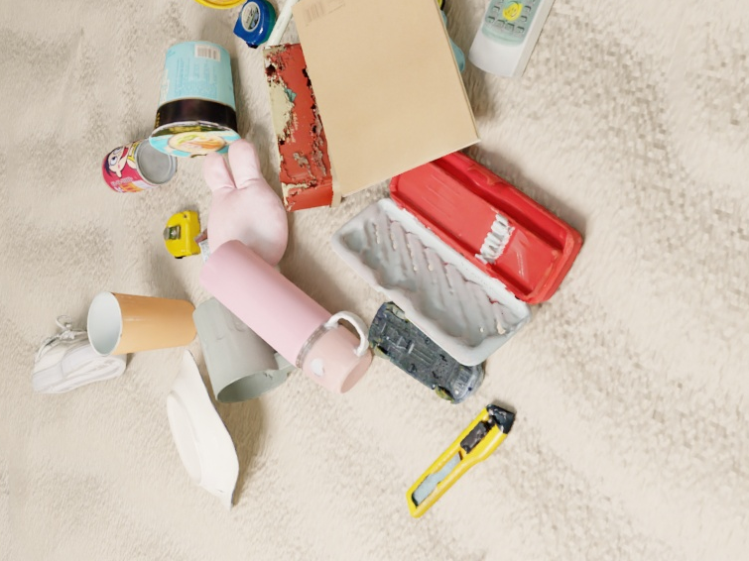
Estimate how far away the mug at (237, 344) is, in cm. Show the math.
Opposite edges: (196, 306), (283, 382)
Real span parallel to the image plane ≈ 13.0 cm
Span in pixels = sqrt((283 - 196)^2 + (382 - 306)^2) = 116 px
Focal length ≈ 910 px
Depth = focal length * real span / span in pixels = 910 * 13.0 / 116 = 102.0 cm
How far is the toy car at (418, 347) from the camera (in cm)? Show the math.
Opposite edges: (372, 319), (476, 389)
Real span parallel to the image plane ≈ 11.8 cm
Span in pixels = sqrt((476 - 372)^2 + (389 - 319)^2) = 125 px
Depth = focal length * real span / span in pixels = 910 * 11.8 / 125 = 85.9 cm
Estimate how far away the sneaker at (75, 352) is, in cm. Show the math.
Opposite edges: (34, 361), (127, 361)
Real span parallel to the image plane ≈ 13.2 cm
Span in pixels = 127 - 34 = 93 px
Depth = focal length * real span / span in pixels = 910 * 13.2 / 93 = 129.2 cm
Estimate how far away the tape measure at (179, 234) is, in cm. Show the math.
Opposite edges: (182, 210), (182, 258)
Real span parallel to the image plane ≈ 6.2 cm
Span in pixels = 258 - 210 = 48 px
Depth = focal length * real span / span in pixels = 910 * 6.2 / 48 = 117.5 cm
